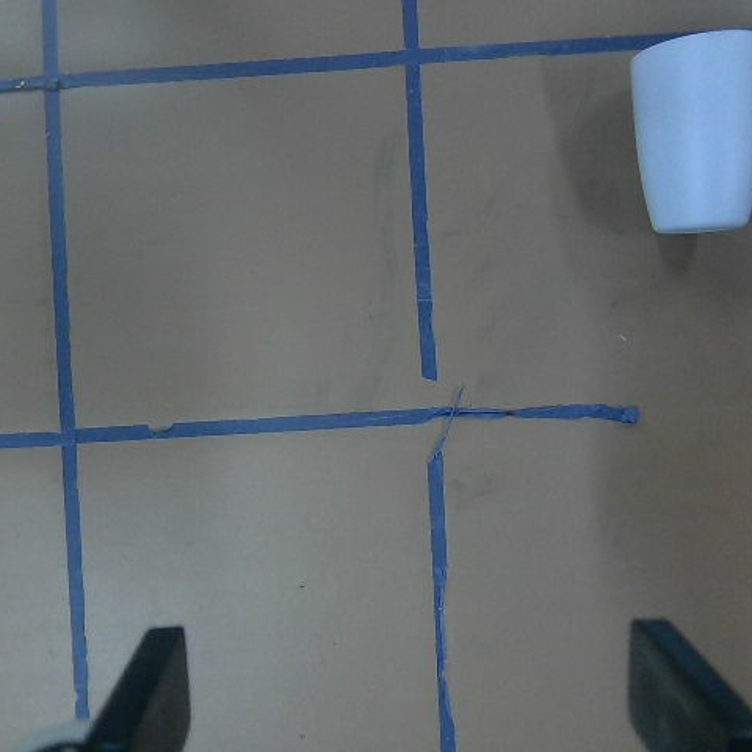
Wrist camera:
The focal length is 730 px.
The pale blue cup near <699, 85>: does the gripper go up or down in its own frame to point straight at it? Up.
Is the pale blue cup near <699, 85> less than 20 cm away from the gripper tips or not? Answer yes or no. No.
